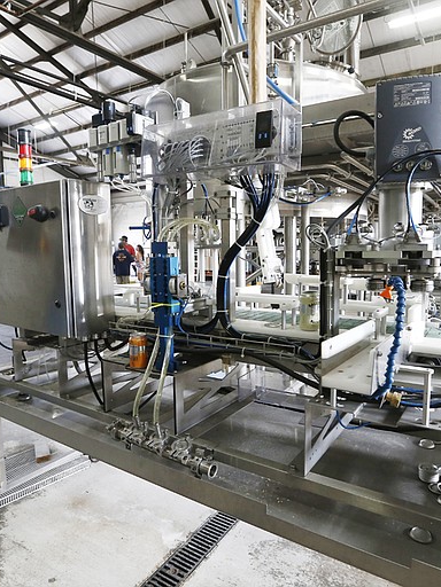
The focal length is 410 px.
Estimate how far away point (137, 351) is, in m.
1.188
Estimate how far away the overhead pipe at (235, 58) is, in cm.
141.1
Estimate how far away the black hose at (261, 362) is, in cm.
104.2
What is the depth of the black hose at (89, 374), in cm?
134.3
